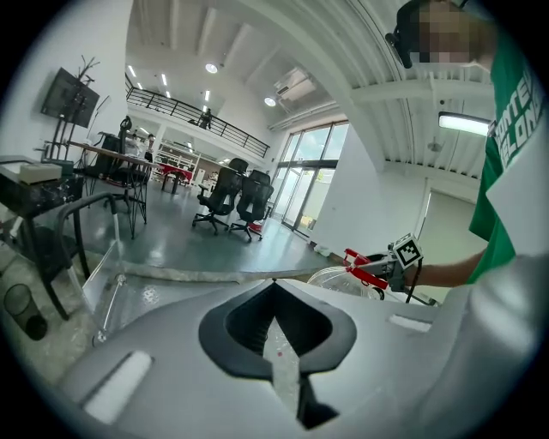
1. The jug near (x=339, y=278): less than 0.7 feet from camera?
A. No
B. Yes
A. No
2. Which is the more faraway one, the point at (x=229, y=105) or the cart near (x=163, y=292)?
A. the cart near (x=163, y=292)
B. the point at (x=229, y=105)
B. the point at (x=229, y=105)
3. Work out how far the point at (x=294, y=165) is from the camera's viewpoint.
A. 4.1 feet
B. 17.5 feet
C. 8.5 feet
B. 17.5 feet
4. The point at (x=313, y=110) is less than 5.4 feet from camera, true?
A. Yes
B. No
B. No
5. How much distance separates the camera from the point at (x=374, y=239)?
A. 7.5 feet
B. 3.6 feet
A. 7.5 feet
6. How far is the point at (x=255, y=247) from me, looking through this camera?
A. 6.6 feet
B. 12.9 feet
A. 6.6 feet
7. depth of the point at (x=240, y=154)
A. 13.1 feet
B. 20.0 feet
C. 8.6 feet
B. 20.0 feet
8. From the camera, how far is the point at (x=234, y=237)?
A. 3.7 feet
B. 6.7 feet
B. 6.7 feet
